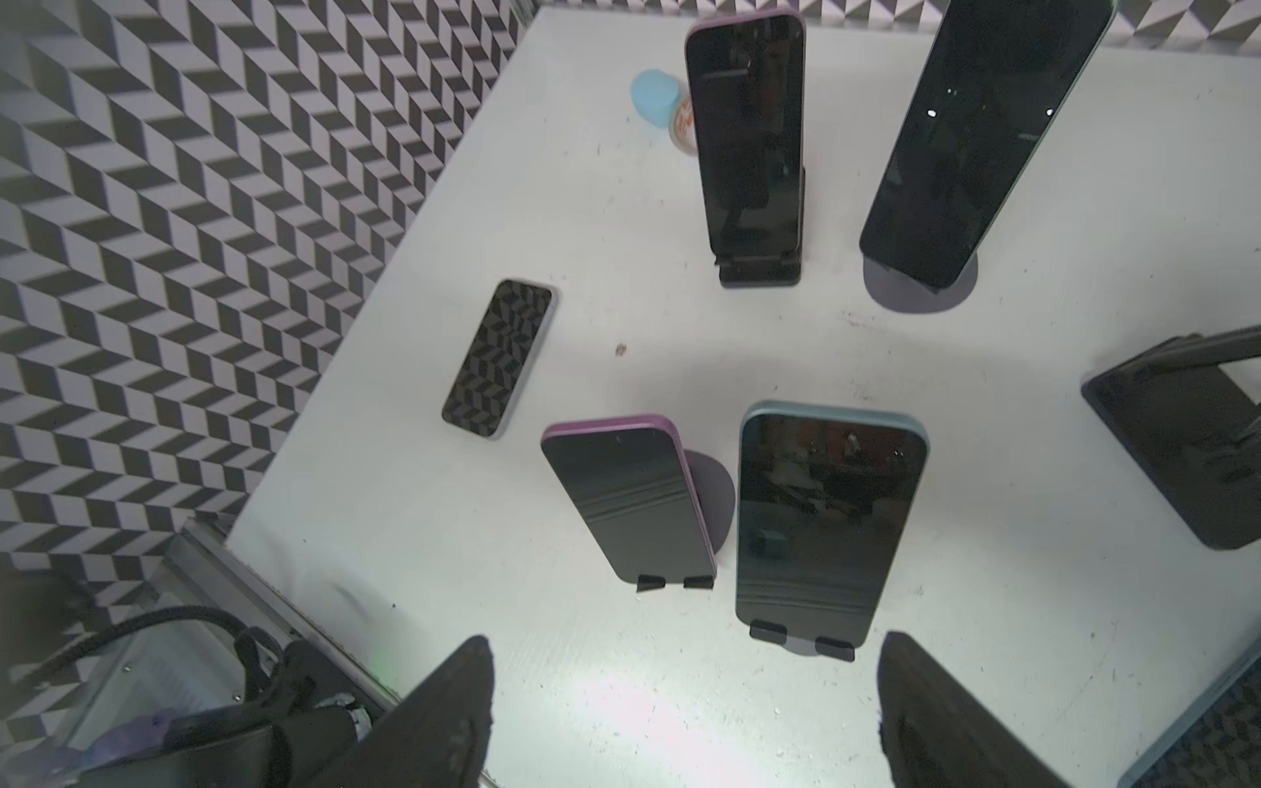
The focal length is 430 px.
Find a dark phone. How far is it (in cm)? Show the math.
Position in the image: (746, 56)
Edge pixels: (696, 136), (801, 133)
Apparent size = √((801 - 696)² + (136 - 133)²) = 105 px
Physical size ≈ 6.6 cm
Distance from the camera = focal length · physical size / apparent size = 430 · 6.6 / 105 = 27.0 cm
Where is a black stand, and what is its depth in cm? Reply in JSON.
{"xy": [1184, 419], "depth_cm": 26.8}
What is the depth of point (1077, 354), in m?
0.303
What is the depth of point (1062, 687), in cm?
25.5
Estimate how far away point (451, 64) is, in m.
0.552
